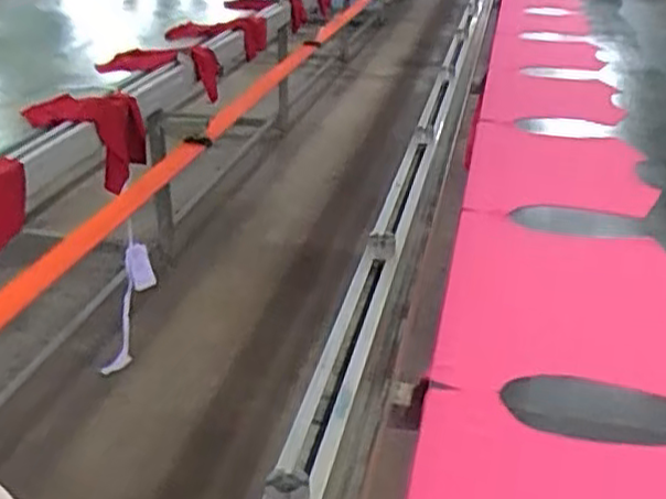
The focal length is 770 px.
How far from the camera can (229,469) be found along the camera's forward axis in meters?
2.10

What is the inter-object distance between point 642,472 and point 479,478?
6.80 inches

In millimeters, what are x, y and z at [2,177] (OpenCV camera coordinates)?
(-575, -125, 1342)

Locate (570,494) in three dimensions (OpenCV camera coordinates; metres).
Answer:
(0.251, 0.258, 0.822)

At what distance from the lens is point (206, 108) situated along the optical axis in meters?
2.34

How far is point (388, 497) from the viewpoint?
5.341ft

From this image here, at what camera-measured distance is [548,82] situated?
8.332 ft

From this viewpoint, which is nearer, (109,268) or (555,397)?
(555,397)

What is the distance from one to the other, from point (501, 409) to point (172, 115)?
1.83 meters

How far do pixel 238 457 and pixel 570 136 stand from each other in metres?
1.22

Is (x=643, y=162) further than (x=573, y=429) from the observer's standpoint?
Yes

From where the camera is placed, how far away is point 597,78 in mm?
2561

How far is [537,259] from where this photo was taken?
1387 millimetres

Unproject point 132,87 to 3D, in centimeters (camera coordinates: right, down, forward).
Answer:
(-58.0, -47.0, 223.1)

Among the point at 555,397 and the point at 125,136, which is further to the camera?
the point at 125,136

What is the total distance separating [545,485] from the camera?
32.62 inches

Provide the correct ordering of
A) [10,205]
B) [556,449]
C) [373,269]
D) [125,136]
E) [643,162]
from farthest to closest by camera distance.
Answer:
1. [125,136]
2. [643,162]
3. [10,205]
4. [373,269]
5. [556,449]

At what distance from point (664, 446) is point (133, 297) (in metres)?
1.79

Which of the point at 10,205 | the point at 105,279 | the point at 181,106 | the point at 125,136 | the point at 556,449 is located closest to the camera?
the point at 556,449

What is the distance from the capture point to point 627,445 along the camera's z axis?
798 millimetres

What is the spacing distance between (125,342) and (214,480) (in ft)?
1.59

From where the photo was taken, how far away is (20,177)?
1387 mm

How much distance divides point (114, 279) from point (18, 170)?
1156 mm
